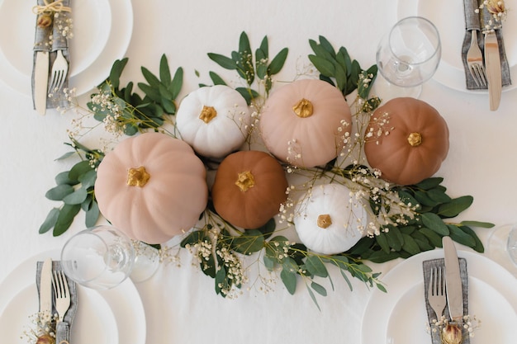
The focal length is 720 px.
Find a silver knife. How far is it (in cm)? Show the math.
Pixel: (452, 281)
Edges: (448, 237), (457, 322)
Apparent size = sqrt((457 - 448)^2 + (322 - 237)^2) = 85 px
Real size: about 12.1 cm
Depth = focal length * real size / apparent size = 720 * 12.1 / 85 = 102.5 cm
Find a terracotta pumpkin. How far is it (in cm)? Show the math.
Pixel: (152, 187)
Edges: (97, 179), (207, 195)
Apparent size = sqrt((207 - 97)^2 + (195 - 179)^2) = 111 px
Real size: about 15.3 cm
Depth = focal length * real size / apparent size = 720 * 15.3 / 111 = 99.2 cm
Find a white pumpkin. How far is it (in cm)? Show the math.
Pixel: (214, 120)
Edges: (176, 119), (249, 122)
Apparent size = sqrt((249 - 176)^2 + (122 - 119)^2) = 73 px
Real size: about 10.5 cm
Depth = focal length * real size / apparent size = 720 * 10.5 / 73 = 103.6 cm
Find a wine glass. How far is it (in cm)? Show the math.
Pixel: (106, 258)
Edges: (61, 255), (158, 261)
Apparent size = sqrt((158 - 61)^2 + (261 - 255)^2) = 97 px
Real size: about 13.4 cm
Depth = focal length * real size / apparent size = 720 * 13.4 / 97 = 99.5 cm
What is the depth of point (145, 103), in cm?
112.0
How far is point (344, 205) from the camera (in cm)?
98.1
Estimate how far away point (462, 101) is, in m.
1.072
